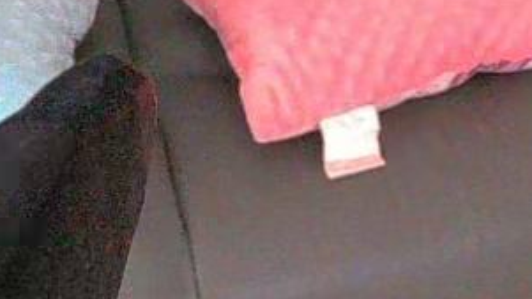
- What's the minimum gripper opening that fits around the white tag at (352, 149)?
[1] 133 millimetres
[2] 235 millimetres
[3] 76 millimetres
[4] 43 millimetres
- [4] 43 millimetres
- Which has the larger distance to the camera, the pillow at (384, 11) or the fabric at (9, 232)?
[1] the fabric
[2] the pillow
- [2] the pillow
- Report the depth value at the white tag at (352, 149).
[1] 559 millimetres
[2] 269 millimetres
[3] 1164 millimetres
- [1] 559 millimetres
